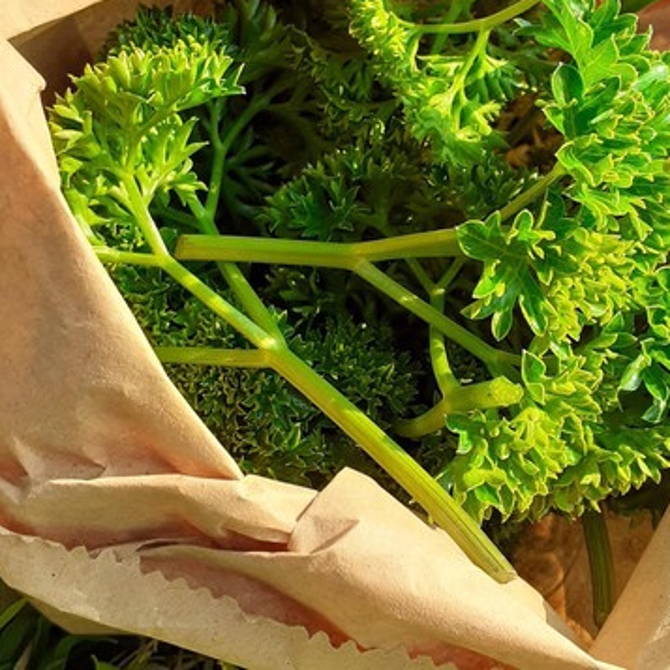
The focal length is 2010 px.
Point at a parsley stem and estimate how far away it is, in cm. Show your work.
Pixel: (359, 267)
Edge pixels: (182, 237), (517, 361)
Apparent span = sqrt((517 - 182)^2 + (361 - 237)^2) = 357 px
Real span: about 7.5 cm
Distance = focal length * real span / apparent span = 2010 * 7.5 / 357 = 42.2 cm
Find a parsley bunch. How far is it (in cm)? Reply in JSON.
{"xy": [428, 222], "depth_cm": 44.4}
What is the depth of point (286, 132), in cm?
47.1
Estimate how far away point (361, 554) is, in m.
0.40
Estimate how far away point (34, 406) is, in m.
0.40
